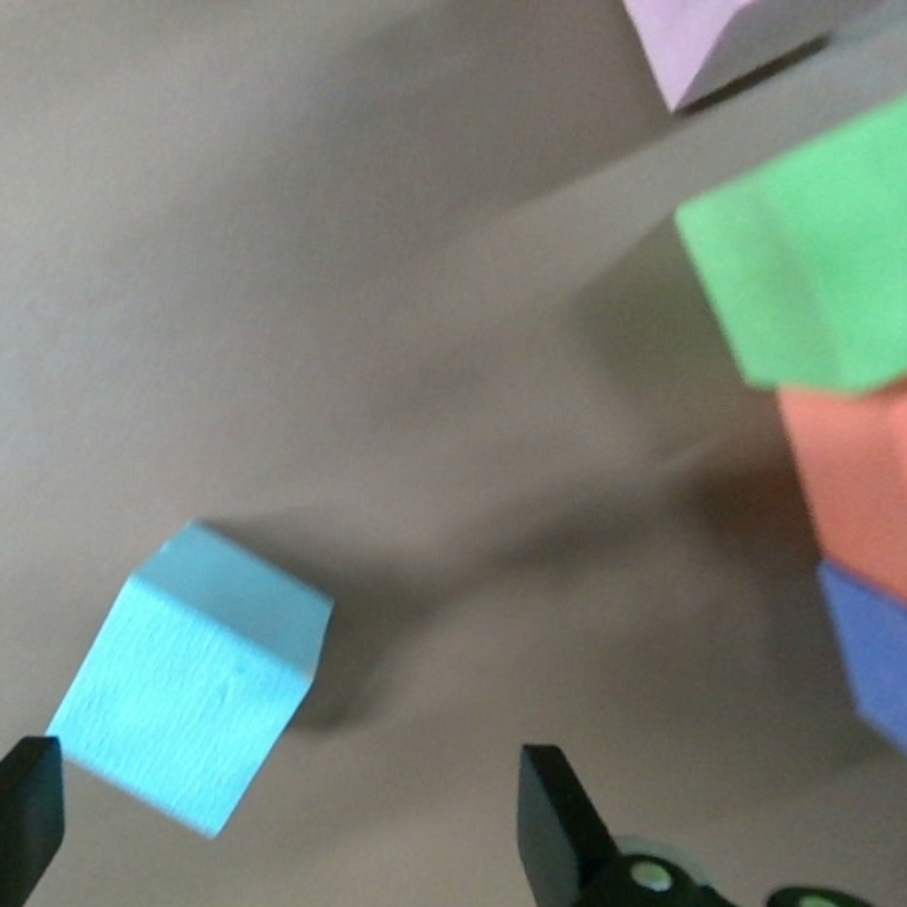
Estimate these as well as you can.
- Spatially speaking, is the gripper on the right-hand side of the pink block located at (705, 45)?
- Nope.
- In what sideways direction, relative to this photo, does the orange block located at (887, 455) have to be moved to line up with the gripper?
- Left.
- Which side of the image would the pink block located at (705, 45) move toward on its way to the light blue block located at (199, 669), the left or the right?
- Left.
